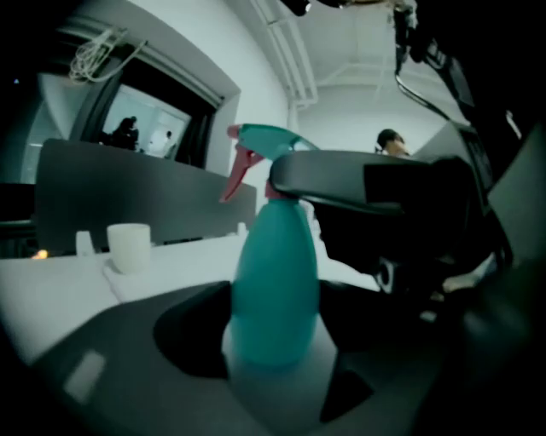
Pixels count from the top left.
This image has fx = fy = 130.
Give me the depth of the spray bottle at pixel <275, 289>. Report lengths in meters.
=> The spray bottle at pixel <275, 289> sits 0.066 m from the camera.
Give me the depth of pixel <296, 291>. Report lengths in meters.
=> Pixel <296, 291> sits 0.066 m from the camera.
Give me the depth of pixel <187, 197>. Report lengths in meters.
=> Pixel <187, 197> sits 0.351 m from the camera.
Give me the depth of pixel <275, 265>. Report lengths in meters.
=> Pixel <275, 265> sits 0.068 m from the camera.
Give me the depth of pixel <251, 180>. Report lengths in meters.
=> Pixel <251, 180> sits 0.953 m from the camera.
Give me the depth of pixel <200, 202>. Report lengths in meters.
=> Pixel <200, 202> sits 0.396 m from the camera.
